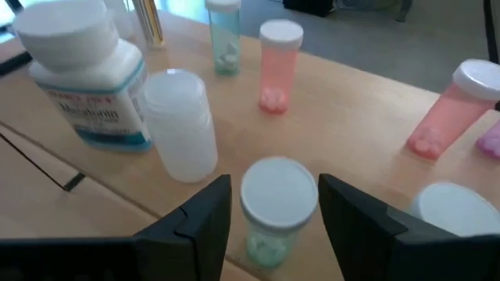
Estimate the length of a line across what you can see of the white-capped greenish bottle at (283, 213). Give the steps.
Actual span ≈ 2.3 cm
Edge pixels: (243, 213), (313, 213)
Span in the image = 313 − 243 = 70 px
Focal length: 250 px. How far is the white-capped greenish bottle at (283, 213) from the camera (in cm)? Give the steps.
Distance = focal length × actual span / span in the image = 250 × 2.3 / 70 = 8.2 cm
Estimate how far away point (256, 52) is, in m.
0.25
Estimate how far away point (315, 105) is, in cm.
20.7
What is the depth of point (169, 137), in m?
0.12
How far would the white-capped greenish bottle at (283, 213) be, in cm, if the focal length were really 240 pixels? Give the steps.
Distance = focal length × actual span / span in the image = 240 × 2.3 / 70 = 7.9 cm
